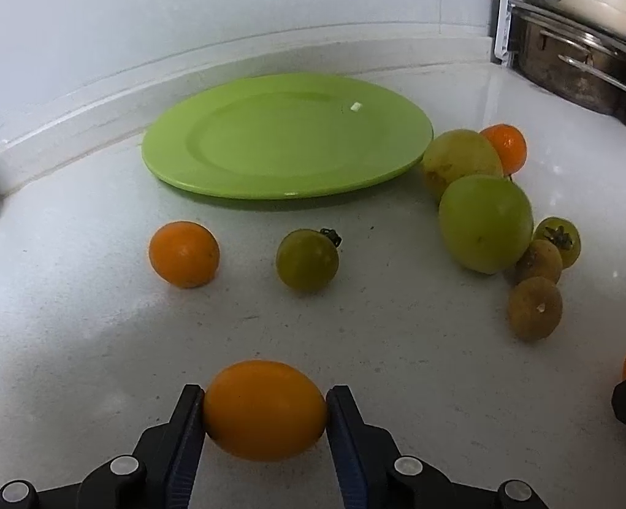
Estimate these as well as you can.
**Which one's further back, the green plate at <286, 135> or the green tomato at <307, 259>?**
The green plate

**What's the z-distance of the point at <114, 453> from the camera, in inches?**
4.6 in

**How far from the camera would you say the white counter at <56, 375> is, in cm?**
13.9 cm

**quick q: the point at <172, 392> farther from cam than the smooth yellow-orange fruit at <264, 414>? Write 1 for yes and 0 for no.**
1

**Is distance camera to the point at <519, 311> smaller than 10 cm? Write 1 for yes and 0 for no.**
0

